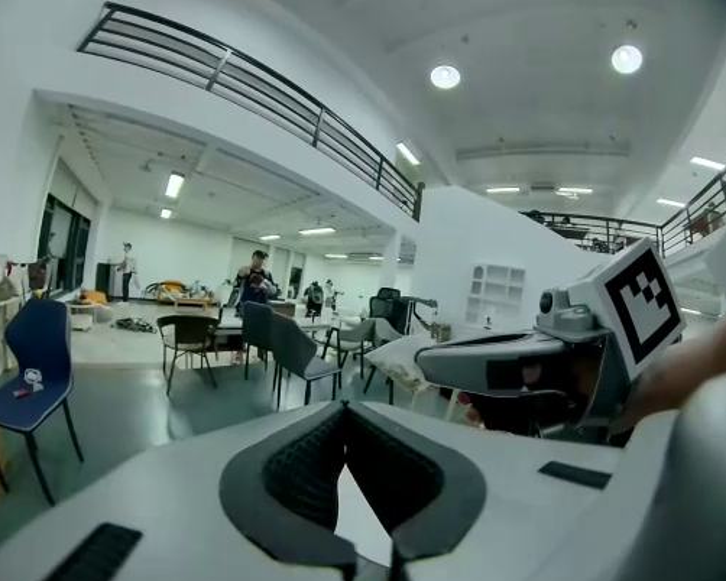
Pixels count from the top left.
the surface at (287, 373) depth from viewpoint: 239.9 cm
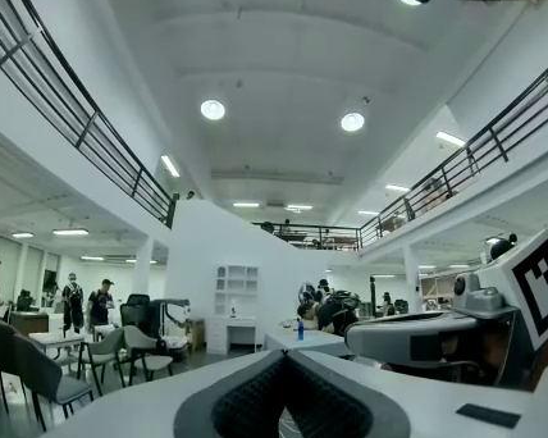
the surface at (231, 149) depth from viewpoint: 695.0 cm
